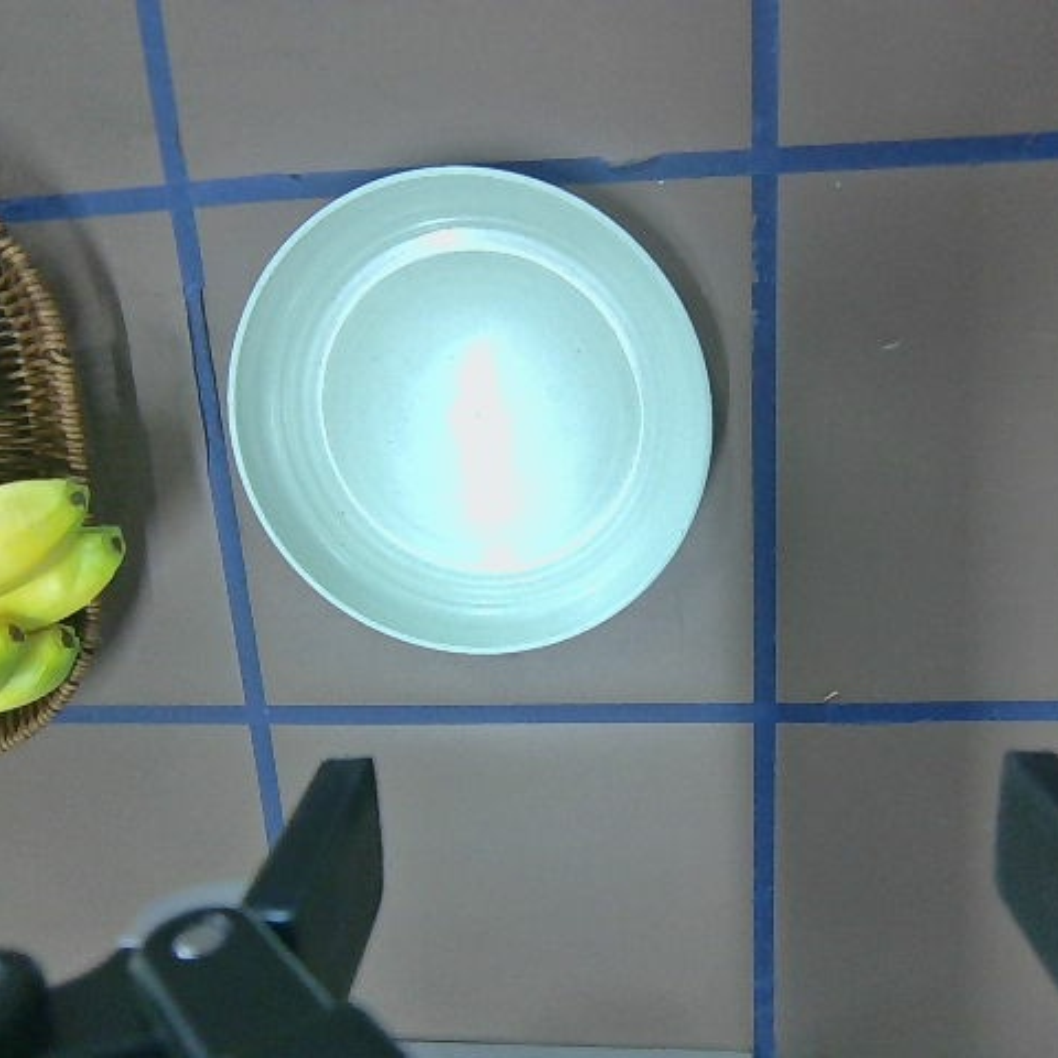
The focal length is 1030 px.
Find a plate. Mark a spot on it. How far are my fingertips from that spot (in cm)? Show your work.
Where the fingertips would meet: pixel (687, 777), depth ≈ 15.9 cm
Plate: pixel (470, 408), depth ≈ 43.2 cm
Forward = object depth - fingertip depth = 43.2 - 15.9 = 27.3 cm
Right of the fingertips ≈ -7.1 cm
Down from the fingertips ≈ -8.8 cm
Total distance = √(forward² + right² + down²) = √(27.3² + (-7.1)² + (-8.8)²) = 29.5 cm
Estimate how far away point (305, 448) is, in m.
0.44
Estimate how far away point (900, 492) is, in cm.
43.2
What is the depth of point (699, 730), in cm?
47.1
